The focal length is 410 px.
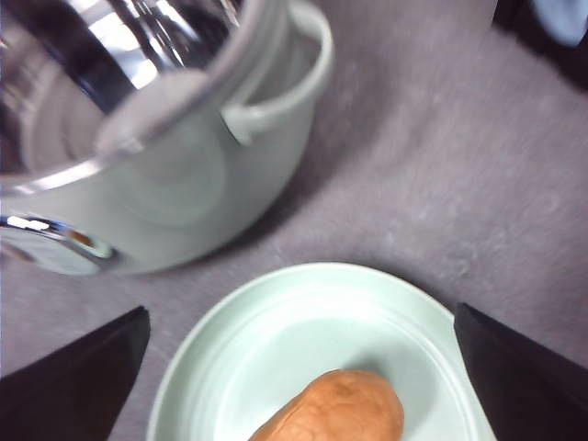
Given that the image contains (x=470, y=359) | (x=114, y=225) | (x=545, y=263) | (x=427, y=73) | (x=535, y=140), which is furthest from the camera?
(x=427, y=73)

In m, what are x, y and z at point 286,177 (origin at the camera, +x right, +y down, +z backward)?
(-0.011, -0.028, -0.276)

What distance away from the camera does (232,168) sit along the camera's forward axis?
22.5 centimetres

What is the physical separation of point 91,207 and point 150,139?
0.155 feet

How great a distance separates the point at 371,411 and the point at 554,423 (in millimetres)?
135

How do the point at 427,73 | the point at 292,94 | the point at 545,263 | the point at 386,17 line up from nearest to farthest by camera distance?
the point at 292,94 < the point at 545,263 < the point at 427,73 < the point at 386,17

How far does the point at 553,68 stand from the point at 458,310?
27.9 centimetres

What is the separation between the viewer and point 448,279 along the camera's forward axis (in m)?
0.268

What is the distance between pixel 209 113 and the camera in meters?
0.191

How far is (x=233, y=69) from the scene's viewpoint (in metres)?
0.192

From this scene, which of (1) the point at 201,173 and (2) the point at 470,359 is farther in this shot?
(1) the point at 201,173

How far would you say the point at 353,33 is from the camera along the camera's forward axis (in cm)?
36.2

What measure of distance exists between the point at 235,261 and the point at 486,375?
22.1 cm

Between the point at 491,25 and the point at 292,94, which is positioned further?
the point at 491,25

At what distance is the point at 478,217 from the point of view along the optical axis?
280 millimetres

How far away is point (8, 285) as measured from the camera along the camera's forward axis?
0.323 meters

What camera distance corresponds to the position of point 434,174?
0.977 ft

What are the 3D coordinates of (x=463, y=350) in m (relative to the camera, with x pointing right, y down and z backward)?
(0.041, 0.034, -0.107)

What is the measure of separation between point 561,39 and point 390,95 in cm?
11.9

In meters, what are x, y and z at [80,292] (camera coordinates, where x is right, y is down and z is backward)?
(-0.164, 0.054, -0.310)

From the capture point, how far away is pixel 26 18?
300mm

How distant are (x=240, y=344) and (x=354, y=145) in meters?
0.166

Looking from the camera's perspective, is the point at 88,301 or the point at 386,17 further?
the point at 386,17
